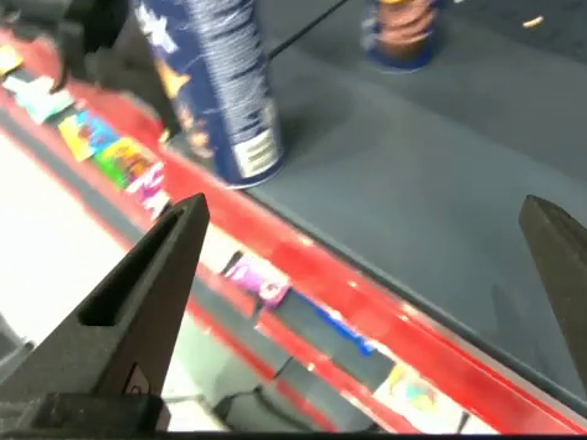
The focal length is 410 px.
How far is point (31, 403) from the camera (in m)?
0.063
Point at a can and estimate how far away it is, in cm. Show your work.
Position in the image: (400, 22)
Edge pixels: (364, 35), (438, 35)
Size in the image = 438 - 364 = 74 px
Actual size: about 6.4 cm
Depth = focal length * actual size / size in the image = 410 * 6.4 / 74 = 35.5 cm
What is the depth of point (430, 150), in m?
0.321
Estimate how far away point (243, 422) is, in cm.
96.8
